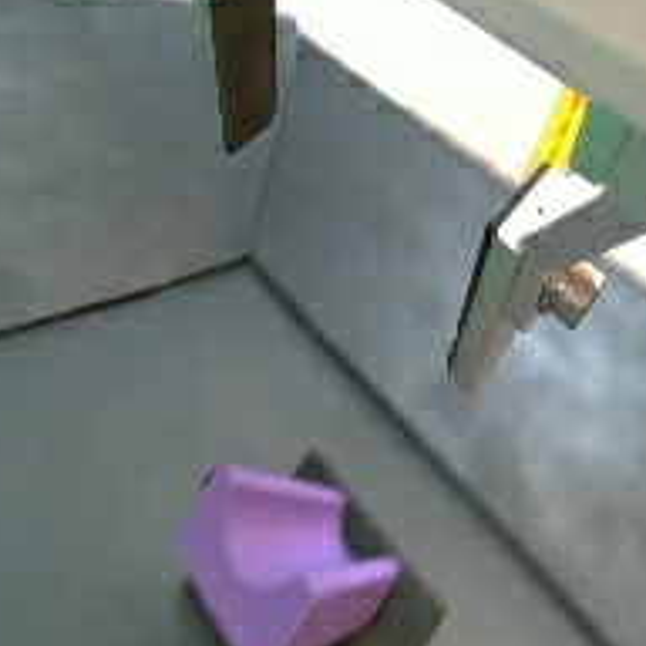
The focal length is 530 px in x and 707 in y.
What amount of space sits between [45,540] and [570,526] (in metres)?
0.375

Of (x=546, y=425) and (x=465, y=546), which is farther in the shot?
(x=546, y=425)

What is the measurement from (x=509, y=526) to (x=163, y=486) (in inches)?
10.69

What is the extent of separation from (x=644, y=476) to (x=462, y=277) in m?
0.191

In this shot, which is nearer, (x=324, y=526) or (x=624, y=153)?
(x=624, y=153)

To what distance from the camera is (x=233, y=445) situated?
40.2cm

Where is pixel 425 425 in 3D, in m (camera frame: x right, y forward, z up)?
(0.090, 0.464, -0.068)

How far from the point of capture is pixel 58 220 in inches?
16.69

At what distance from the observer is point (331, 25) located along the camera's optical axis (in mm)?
693

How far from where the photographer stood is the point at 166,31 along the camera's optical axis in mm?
508

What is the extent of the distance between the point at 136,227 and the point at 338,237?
19.7 cm

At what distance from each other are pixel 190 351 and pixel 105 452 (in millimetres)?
111

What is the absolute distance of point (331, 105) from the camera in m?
0.593

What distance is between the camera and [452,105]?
23.65 inches

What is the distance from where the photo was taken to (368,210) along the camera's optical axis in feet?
1.779

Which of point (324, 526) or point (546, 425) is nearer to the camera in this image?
point (324, 526)

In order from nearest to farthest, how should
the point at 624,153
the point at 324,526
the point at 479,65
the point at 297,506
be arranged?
the point at 624,153
the point at 297,506
the point at 324,526
the point at 479,65

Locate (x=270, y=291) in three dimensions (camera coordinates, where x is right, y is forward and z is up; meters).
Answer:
(-0.055, 0.553, 0.025)

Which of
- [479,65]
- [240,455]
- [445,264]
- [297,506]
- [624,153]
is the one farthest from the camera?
[479,65]

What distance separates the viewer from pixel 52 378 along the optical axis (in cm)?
38.6

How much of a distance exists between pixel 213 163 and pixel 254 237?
0.238 ft

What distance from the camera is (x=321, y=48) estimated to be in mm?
623

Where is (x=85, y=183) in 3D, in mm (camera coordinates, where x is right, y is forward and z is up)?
(-201, 441, 89)
